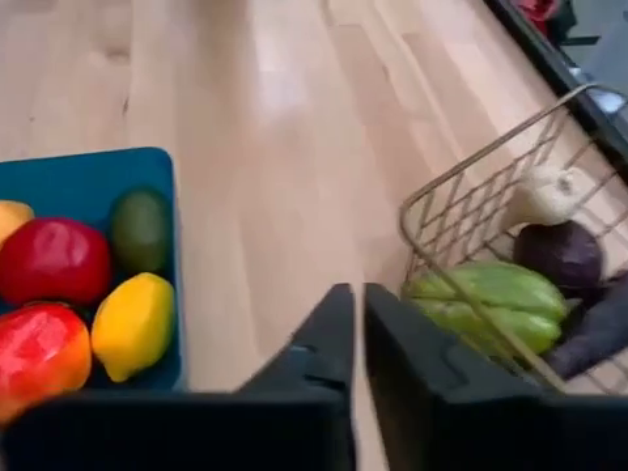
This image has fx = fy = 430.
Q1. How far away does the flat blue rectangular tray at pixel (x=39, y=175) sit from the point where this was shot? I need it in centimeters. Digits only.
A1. 30.9

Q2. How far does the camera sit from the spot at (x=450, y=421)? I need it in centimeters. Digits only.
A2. 6.0

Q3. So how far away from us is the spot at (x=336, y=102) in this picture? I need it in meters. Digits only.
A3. 0.459

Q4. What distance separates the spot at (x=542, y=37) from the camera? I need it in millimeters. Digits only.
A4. 529

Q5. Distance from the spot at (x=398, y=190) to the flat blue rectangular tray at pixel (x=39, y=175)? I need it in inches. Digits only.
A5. 11.7

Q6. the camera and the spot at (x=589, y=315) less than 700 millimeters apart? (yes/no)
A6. yes

